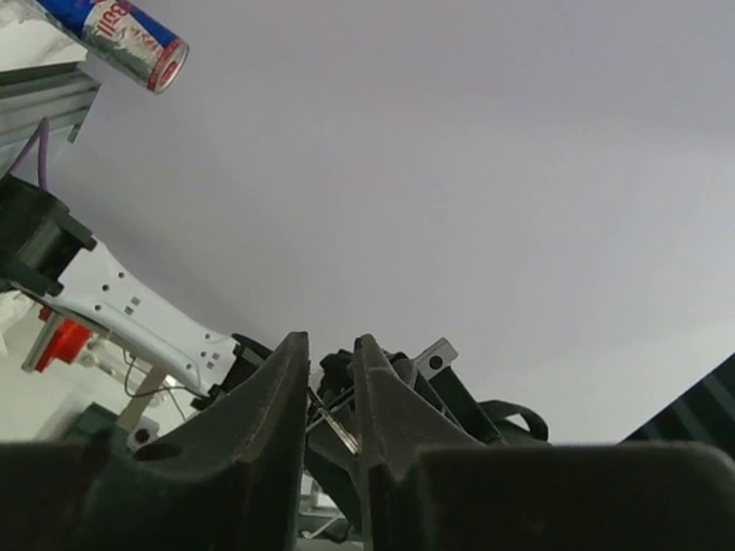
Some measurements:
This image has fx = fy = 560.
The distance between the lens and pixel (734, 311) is 80.1 cm.
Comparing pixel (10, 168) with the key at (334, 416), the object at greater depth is pixel (10, 168).
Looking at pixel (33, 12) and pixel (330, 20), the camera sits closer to pixel (33, 12).
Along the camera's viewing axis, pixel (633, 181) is 72.4 cm out.
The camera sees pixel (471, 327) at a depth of 82.6 cm.
